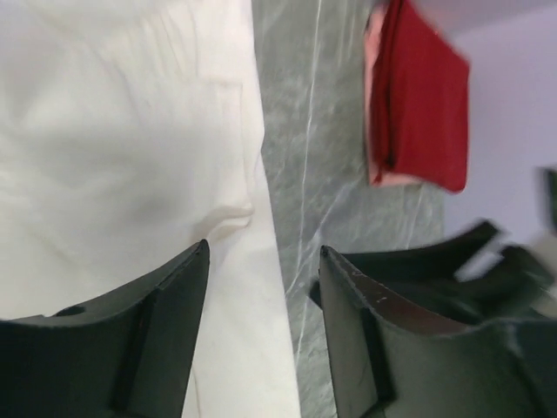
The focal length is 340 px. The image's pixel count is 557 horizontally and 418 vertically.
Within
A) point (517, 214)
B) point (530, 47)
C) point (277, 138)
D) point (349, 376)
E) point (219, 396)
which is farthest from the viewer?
point (517, 214)

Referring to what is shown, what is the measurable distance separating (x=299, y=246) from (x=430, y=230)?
34.1 cm

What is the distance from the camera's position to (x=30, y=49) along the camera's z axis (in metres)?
0.19

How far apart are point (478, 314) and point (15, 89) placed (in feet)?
0.89

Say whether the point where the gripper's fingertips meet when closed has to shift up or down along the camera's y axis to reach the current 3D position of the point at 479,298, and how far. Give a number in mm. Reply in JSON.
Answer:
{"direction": "down", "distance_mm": 27}

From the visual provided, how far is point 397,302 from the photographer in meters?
0.09

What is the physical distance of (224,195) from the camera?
0.920 feet

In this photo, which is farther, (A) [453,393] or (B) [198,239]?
(B) [198,239]

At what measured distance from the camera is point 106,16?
215 mm

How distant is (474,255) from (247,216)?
0.17 metres

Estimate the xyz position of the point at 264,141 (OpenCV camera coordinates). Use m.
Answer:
(-0.012, -0.065, 0.319)

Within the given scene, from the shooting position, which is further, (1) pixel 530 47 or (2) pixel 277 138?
(1) pixel 530 47

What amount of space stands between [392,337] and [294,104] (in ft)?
1.03

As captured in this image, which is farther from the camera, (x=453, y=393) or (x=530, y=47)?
(x=530, y=47)

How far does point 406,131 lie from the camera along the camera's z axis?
40.2cm

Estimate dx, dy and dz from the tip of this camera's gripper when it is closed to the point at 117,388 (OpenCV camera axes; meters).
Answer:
(-0.026, 0.018, -0.081)

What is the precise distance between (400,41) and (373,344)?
416 mm

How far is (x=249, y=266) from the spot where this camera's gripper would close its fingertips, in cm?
15.7

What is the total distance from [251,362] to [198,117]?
22.0 centimetres

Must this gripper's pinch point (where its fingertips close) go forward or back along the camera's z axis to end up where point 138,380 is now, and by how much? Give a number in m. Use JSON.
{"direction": "back", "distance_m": 0.073}

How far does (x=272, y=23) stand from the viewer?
0.32 meters

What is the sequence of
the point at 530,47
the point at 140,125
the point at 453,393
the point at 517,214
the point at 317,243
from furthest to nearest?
the point at 517,214
the point at 530,47
the point at 317,243
the point at 140,125
the point at 453,393

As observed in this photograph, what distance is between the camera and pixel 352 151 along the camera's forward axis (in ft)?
1.37

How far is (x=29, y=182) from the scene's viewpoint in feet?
0.60

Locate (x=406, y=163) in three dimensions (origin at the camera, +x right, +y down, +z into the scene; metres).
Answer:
(0.156, -0.058, 0.409)

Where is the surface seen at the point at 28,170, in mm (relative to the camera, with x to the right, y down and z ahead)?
(-133, -22, 179)

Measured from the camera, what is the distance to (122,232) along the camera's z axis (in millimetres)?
232
